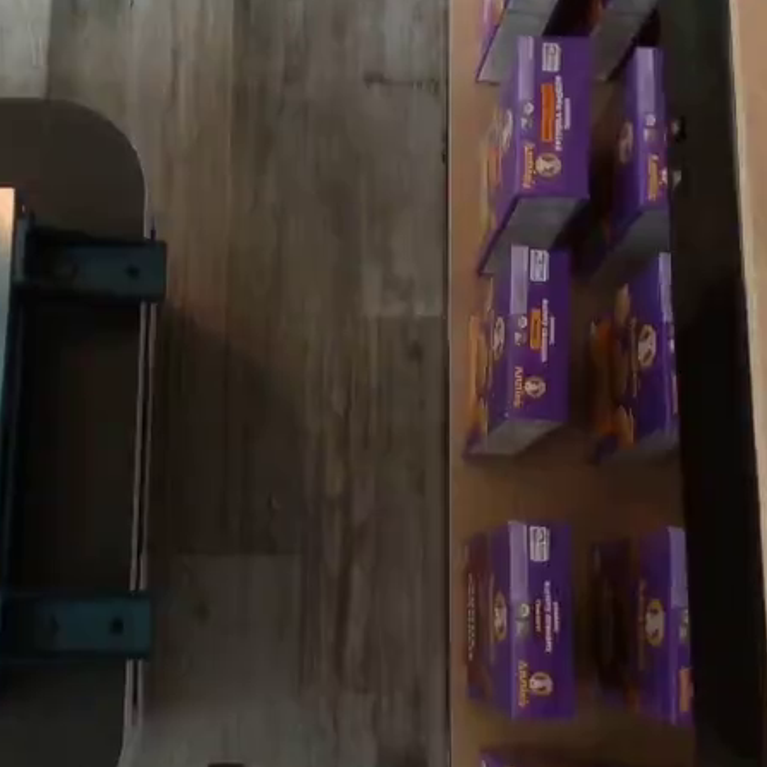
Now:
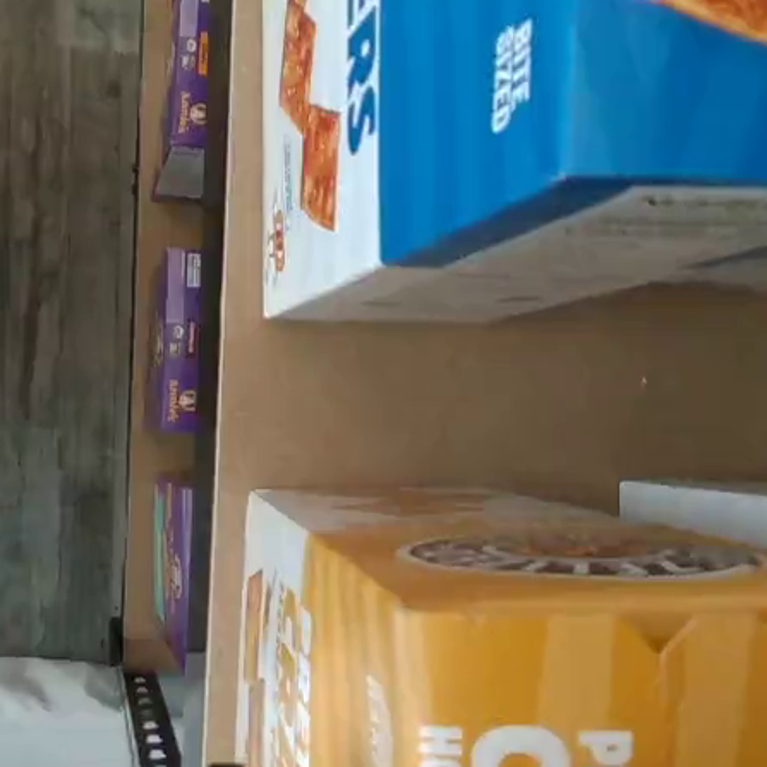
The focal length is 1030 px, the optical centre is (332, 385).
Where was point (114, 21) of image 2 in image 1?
[415, 291]
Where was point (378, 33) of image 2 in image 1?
out of view
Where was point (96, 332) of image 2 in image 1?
[407, 590]
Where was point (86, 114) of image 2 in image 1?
[391, 377]
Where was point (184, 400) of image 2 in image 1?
[534, 683]
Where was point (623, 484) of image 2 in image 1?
out of view
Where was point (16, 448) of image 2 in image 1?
[332, 714]
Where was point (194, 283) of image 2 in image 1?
[539, 558]
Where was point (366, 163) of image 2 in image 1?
out of view
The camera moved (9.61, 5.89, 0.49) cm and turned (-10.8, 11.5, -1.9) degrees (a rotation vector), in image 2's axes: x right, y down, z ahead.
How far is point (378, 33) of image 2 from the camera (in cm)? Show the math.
Match in image 1: out of view, so can't triangulate
Estimated depth ~ 20.0 cm
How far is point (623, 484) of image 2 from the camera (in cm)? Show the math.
Match in image 1: out of view, so can't triangulate
Estimated depth ~ 35.2 cm
